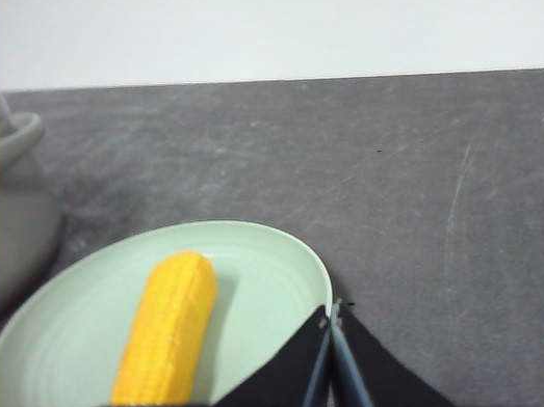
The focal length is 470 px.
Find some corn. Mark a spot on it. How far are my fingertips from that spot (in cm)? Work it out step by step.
Where the fingertips would meet: at (331, 316), depth ≈ 13.4 cm
Corn: at (160, 357), depth ≈ 23.8 cm
Forward = object depth - fingertip depth = 23.8 - 13.4 = 10.4 cm
Right of the fingertips ≈ -8.6 cm
Down from the fingertips ≈ 4.1 cm
Straight-line distance = √(forward² + right² + down²) = √(10.4² + (-8.6)² + 4.1²) = 14.1 cm
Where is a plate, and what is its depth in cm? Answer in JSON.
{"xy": [58, 349], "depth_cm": 29.2}
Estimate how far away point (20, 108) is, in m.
0.74
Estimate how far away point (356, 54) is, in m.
0.73
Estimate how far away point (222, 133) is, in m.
0.59
